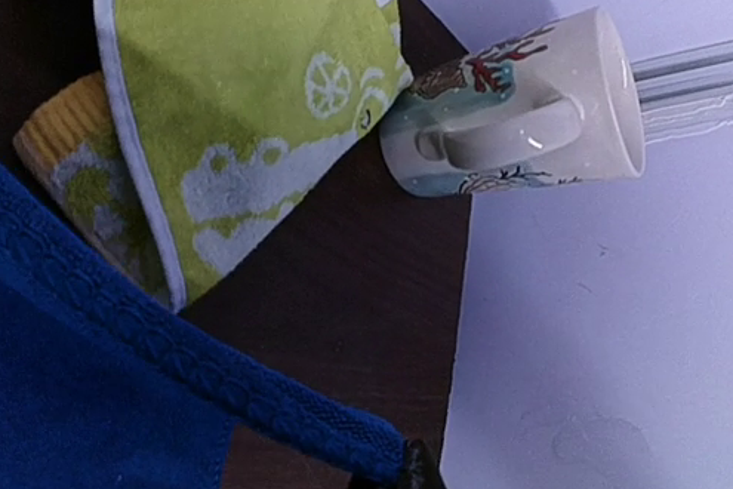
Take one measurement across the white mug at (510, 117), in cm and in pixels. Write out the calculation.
Physical size: about 7.6 cm
Opposite edges: (503, 43), (517, 186)
Apparent size = sqrt((517 - 503)^2 + (186 - 43)^2) = 144 px
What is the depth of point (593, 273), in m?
0.363
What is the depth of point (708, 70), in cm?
33.6
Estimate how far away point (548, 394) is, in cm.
34.4
